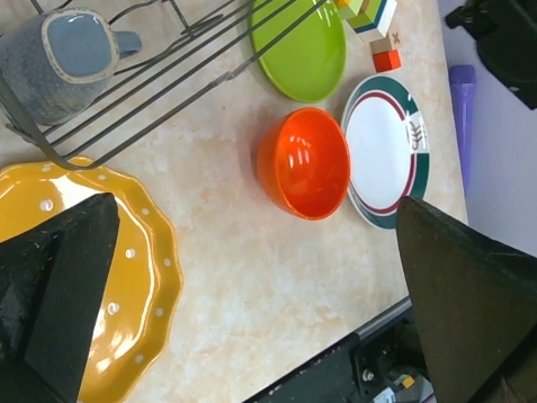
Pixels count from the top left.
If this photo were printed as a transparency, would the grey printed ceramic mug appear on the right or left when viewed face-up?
left
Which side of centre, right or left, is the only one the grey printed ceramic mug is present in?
left
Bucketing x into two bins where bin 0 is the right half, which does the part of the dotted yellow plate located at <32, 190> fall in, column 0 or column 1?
column 1
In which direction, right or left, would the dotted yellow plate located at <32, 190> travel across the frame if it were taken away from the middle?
left
